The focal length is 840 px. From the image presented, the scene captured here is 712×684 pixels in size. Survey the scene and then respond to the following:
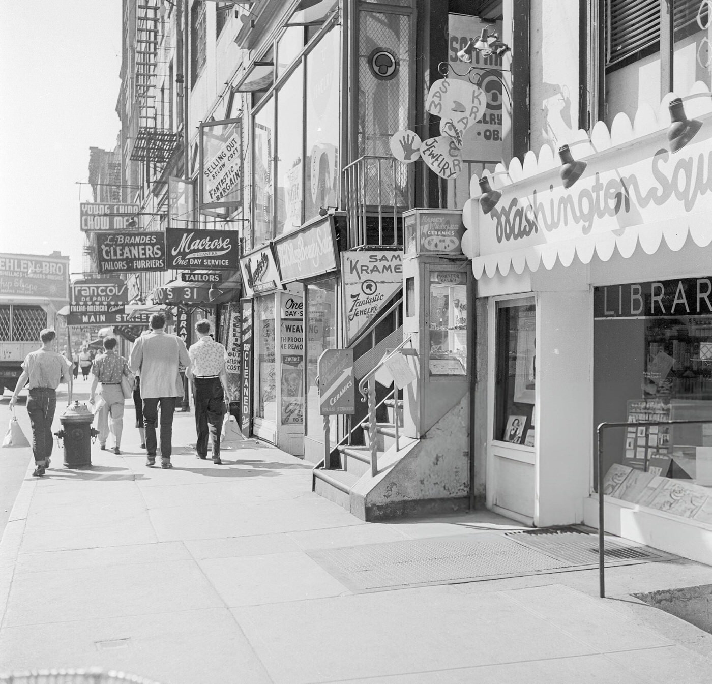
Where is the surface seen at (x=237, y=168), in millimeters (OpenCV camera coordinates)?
(-2375, -3469, 16719)

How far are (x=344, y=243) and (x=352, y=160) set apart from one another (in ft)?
3.51

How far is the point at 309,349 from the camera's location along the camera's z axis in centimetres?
1209

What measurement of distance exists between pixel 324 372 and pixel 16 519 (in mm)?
3382

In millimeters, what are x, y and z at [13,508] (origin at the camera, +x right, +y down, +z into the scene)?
(-3390, 1651, 8273)

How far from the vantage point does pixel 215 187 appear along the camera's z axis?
17.1 metres

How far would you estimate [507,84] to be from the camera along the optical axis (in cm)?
794

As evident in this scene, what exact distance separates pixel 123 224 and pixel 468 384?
3530cm

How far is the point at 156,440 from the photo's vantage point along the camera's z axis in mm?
11812

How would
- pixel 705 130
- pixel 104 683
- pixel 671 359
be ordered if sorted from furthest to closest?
pixel 671 359 → pixel 705 130 → pixel 104 683

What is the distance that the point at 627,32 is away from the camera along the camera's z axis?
6.84 metres

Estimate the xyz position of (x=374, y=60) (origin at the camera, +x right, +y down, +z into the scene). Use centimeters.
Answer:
(23, -352, 1043)

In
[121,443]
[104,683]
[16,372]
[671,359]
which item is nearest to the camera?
[104,683]

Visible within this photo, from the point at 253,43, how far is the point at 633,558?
1189 centimetres

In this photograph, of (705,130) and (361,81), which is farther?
(361,81)

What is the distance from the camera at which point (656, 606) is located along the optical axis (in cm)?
516

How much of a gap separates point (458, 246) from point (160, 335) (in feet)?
15.9

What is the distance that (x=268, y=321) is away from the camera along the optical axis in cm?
1445

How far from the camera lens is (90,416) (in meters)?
10.9

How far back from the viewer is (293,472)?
34.9ft

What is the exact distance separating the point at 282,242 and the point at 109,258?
707 cm

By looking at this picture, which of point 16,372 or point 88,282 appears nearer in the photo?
point 16,372
